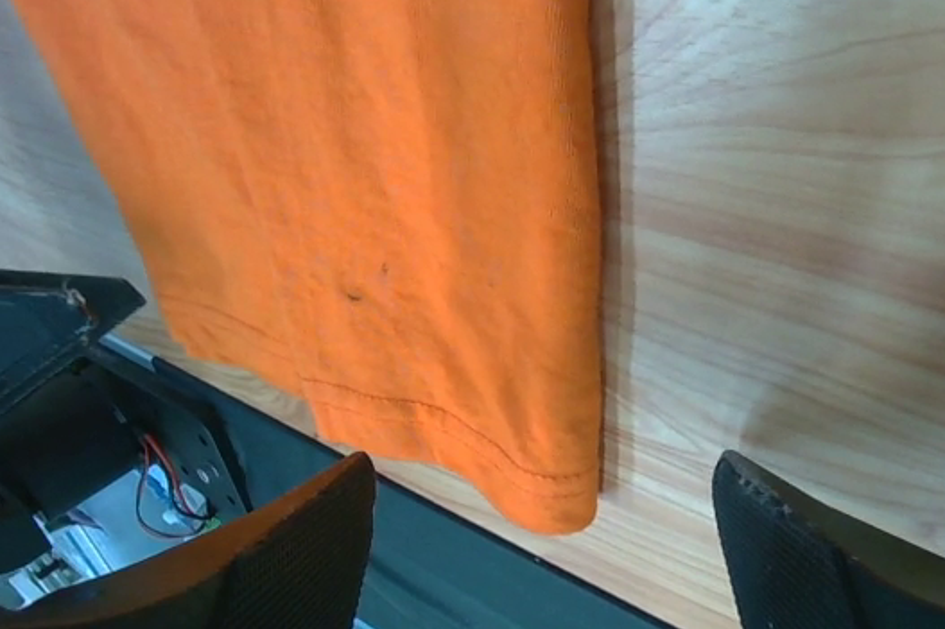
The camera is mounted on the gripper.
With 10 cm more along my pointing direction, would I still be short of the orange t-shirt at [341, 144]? nope
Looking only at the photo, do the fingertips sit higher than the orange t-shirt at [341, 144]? nope
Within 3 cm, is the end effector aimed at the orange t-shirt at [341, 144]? nope
